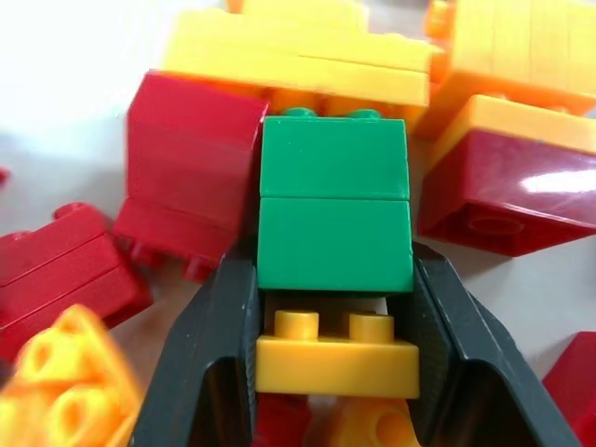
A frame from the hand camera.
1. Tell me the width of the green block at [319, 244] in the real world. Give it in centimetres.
1.8 centimetres
